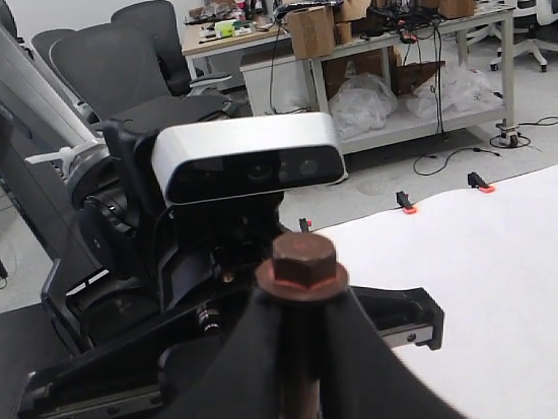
Camera distance of the spot at pixel 60,326?

44.6 centimeters

Quick check: how far is the spot at pixel 522,13 from the spot at pixel 504,137?

128.5 centimeters

The spot at pixel 506,357 or the spot at pixel 406,167, which one's closer?

the spot at pixel 506,357

Please tell me the depth of the spot at pixel 112,302 as seen from the camera.

45.6 centimeters

Is the spot at pixel 289,354 nearer to the camera than the spot at pixel 522,13, or the other way round?

the spot at pixel 289,354

How far away does the spot at pixel 504,137 sit from the point where this was shot?

248.5 centimeters

How much distance lies between the spot at pixel 506,357 and the spot at pixel 112,302, point to point?

37.6 centimeters

